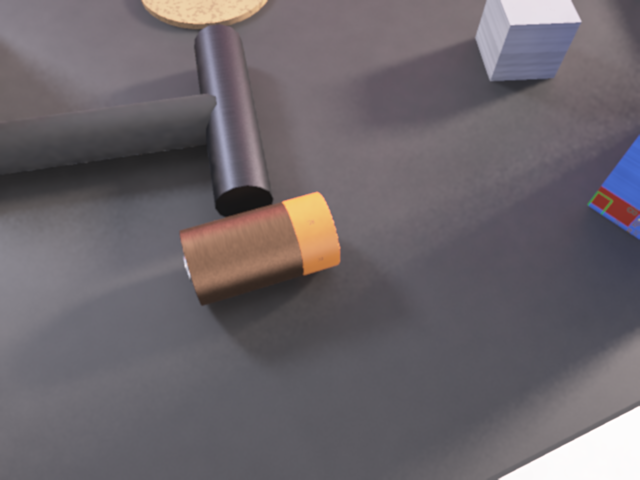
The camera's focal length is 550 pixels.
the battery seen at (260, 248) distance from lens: 21.8 cm
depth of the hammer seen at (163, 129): 26.4 cm
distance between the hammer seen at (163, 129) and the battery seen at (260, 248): 8.9 cm
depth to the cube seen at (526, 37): 28.9 cm
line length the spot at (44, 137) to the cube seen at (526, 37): 24.7 cm
